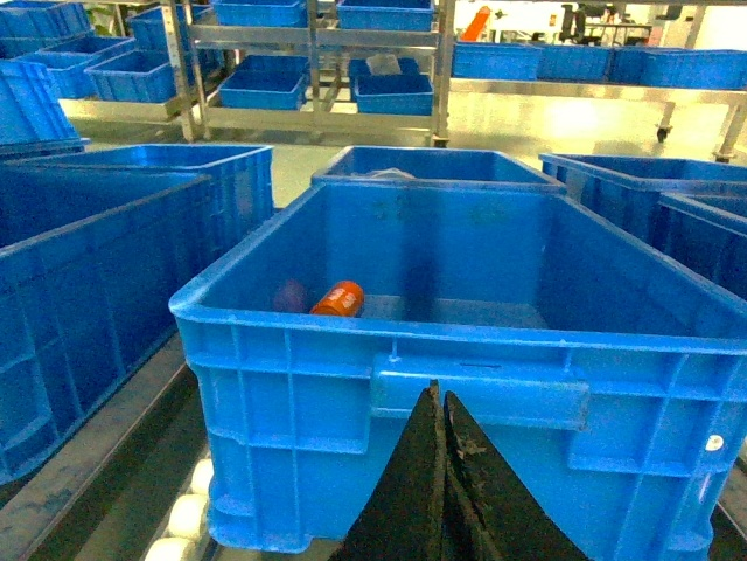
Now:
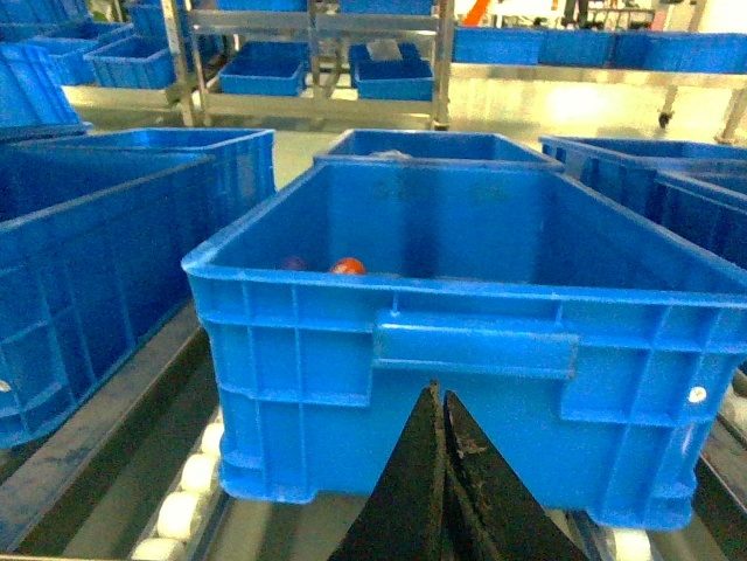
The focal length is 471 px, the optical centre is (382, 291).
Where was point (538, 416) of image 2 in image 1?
[545, 465]
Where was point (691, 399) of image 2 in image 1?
[708, 447]
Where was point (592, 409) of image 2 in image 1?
[602, 458]
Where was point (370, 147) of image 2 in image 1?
[369, 165]
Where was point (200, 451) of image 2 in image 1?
[189, 491]
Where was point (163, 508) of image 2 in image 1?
[150, 554]
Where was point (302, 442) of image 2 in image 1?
[296, 490]
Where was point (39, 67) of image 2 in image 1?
[36, 83]
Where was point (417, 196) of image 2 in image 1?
[416, 218]
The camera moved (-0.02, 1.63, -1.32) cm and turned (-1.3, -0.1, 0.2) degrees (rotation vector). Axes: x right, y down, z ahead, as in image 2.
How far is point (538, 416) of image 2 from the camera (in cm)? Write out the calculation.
Match in image 1: (545, 465)
Lens distortion: small
Without the rotation = (545, 465) rotated by (1.3, 0.1, -0.2) degrees = (545, 452)
Parallax in y = 452 - 416 = 36 px
Pixels from centre = 452 - 291 = 161 px
Depth = (focal length · move down - pixels from centre · move ahead) / parallax = (471 · 1.63 - 161 · (-1.32)) / 36 = (767.73 - (-212.52)) / 36 = 980.25 / 36 = 27.2 cm
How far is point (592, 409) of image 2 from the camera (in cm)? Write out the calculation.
Match in image 1: (602, 458)
Lens distortion: small
Without the rotation = (602, 458) rotated by (1.3, 0.1, -0.2) degrees = (602, 445)
Parallax in y = 445 - 409 = 36 px
Pixels from centre = 445 - 291 = 154 px
Depth = (focal length · move down - pixels from centre · move ahead) / parallax = (471 · 1.63 - 154 · (-1.32)) / 36 = (767.73 - (-203.28)) / 36 = 971.01 / 36 = 27.0 cm
